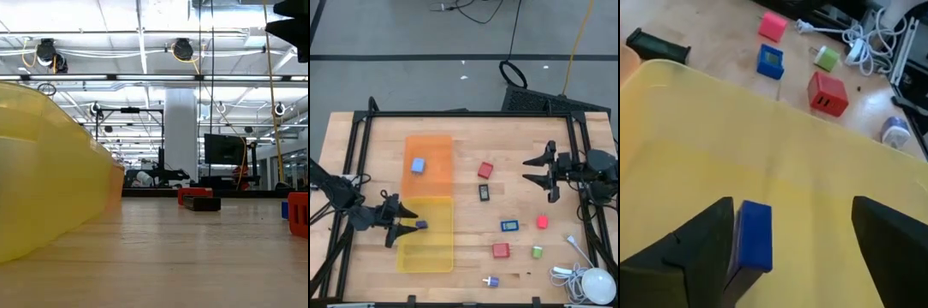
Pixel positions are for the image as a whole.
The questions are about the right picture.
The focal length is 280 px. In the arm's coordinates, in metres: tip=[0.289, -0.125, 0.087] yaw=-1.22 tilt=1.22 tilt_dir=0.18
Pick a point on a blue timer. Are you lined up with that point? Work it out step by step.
Blue timer: pixel (752, 238)
Where the gripper would land if lowered straight down: (764, 239)
Offset right in the picture ≈ -0.005 m
Offset up in the picture ≈ 0.000 m
Picture right, in the arm's axes = (cos(yaw), sin(yaw)) = (cos(-1.22), sin(-1.22)) = (0.344, -0.939)
Picture up, in the arm's axes = (-sin(yaw), cos(yaw)) = (0.939, 0.344)
Move = offset right × picture right + offset up × picture up = -0.005 × (0.344, -0.939) + 0.000 × (0.939, 0.344) = (-0.002, 0.005) m
New position = tip + move = (0.289, -0.125) + (-0.002, 0.005) = (0.287, -0.120) m
Length of the move = √((-0.002)² + 0.005²) = 0.005 m
Lined up (within 0.02 m)? 0.005 < 0.02, so yes
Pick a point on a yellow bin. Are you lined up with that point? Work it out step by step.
Yellow bin: pixel (834, 185)
Where the gripper would land if lowered straight down: (764, 239)
Offset right in the picture ≈ 0.090 m
Offset up in the picture ≈ 0.103 m
Picture right, in the arm's axes = (cos(yaw), sin(yaw)) = (cos(-1.22), sin(-1.22)) = (0.344, -0.939)
Picture up, in the arm's axes = (-sin(yaw), cos(yaw)) = (0.939, 0.344)
Move = offset right × picture right + offset up × picture up = 0.090 × (0.344, -0.939) + 0.103 × (0.939, 0.344) = (0.128, -0.049) m
New position = tip + move = (0.289, -0.125) + (0.128, -0.049) = (0.417, -0.174) m
Length of the move = √(0.128² + (-0.049)²) = 0.137 m
Lined up (within 0.02 m)? 0.137 ≥ 0.02, so no
